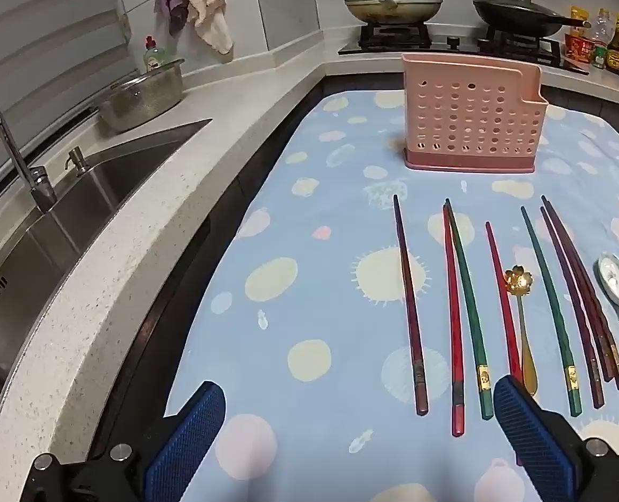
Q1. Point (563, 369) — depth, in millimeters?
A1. 178 mm, roughly.

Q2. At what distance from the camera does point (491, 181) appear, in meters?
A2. Roughly 0.353 m.

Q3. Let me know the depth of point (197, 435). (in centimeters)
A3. It's roughly 8.6 cm from the lens.

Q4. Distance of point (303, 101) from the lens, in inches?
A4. Its depth is about 25.6 in.

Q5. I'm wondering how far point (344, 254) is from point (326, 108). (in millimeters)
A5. It's about 422 mm.

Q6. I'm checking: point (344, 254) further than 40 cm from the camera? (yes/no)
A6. No

